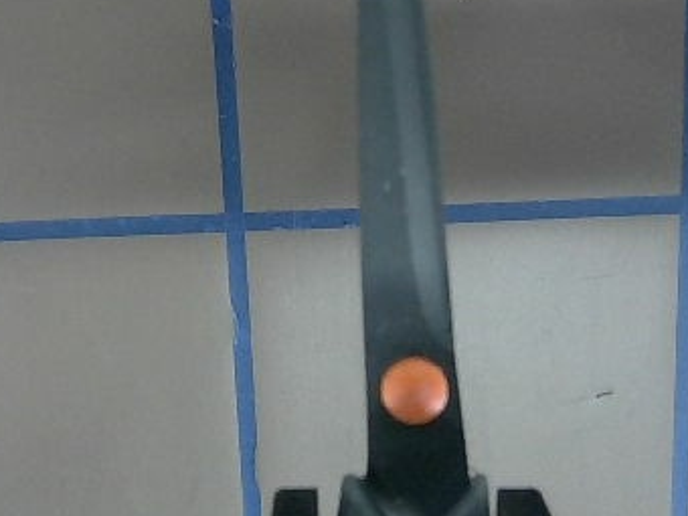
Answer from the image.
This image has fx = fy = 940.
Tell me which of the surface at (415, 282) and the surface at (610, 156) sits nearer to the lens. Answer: Of the surface at (415, 282) and the surface at (610, 156), the camera is closer to the surface at (415, 282).
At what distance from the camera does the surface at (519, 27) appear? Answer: The surface at (519, 27) appears at a camera distance of 0.475 m.
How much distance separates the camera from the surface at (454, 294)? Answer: The camera is separated from the surface at (454, 294) by 0.493 m.
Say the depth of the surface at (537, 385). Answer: The depth at the surface at (537, 385) is 0.502 m.
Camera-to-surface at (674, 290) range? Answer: In this image, the depth of the surface at (674, 290) is roughly 0.499 m.
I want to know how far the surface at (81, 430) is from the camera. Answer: The distance between the camera and the surface at (81, 430) comes out to 0.493 m.
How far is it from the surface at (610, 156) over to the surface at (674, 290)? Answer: From the surface at (610, 156) to the surface at (674, 290) it is 0.080 m.
